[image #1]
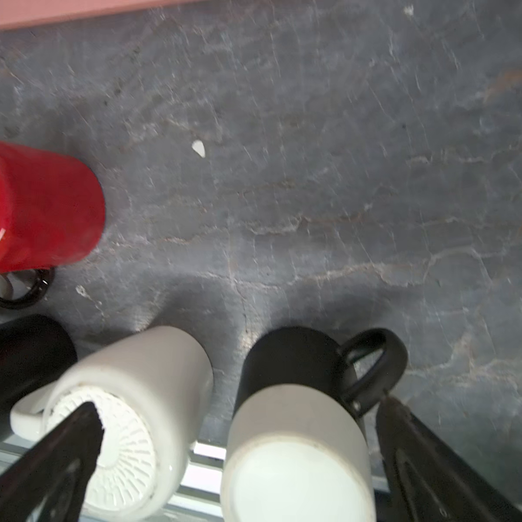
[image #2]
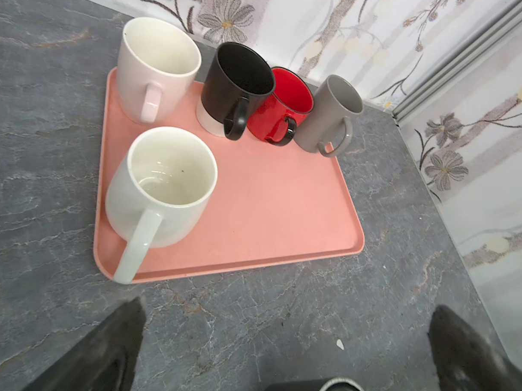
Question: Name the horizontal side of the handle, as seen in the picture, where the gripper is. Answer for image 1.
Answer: left

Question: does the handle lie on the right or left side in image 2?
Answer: left

